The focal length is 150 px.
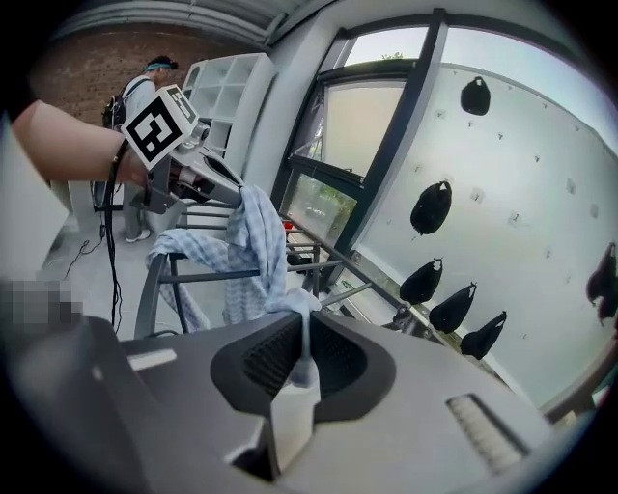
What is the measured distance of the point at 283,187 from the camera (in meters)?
1.373

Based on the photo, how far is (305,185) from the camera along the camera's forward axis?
50.24 inches

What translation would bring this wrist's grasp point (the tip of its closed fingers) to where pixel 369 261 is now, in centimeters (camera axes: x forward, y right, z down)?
(69.5, 35.4, 6.9)

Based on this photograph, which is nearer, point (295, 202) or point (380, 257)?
point (380, 257)

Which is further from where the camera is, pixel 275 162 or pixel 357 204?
pixel 275 162

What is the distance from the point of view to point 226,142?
46.04 inches

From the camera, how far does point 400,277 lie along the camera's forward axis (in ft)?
2.159

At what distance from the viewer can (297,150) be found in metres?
1.185

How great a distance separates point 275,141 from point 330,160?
521 millimetres

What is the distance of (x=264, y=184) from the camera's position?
1.303m

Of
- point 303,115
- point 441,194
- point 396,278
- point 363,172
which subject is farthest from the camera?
point 303,115

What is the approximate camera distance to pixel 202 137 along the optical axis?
15.3 centimetres

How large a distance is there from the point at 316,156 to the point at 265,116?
1.959 ft

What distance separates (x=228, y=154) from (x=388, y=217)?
4.288ft

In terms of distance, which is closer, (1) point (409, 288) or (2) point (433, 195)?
(2) point (433, 195)

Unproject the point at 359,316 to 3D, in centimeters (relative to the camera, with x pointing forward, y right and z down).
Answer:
(83.2, 31.8, 48.0)

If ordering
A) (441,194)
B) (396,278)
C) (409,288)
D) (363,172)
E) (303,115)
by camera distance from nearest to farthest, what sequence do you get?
(441,194) → (409,288) → (396,278) → (363,172) → (303,115)

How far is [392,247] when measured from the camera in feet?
2.271

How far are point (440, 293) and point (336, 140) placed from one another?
3.876ft

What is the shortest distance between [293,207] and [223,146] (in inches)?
37.22

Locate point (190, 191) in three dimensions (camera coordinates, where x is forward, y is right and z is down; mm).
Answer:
(178, -177, -74)

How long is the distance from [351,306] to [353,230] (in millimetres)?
500

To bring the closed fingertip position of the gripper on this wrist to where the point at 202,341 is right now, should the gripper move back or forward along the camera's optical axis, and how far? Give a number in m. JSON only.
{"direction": "back", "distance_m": 0.053}

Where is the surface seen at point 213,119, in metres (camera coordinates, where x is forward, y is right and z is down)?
(0.913, -0.829, -1.061)

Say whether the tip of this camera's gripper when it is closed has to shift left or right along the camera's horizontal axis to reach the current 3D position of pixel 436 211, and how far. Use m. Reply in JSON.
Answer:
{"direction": "right", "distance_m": 0.574}

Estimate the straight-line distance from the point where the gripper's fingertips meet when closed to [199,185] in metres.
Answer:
0.200

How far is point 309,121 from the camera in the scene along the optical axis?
3.484ft
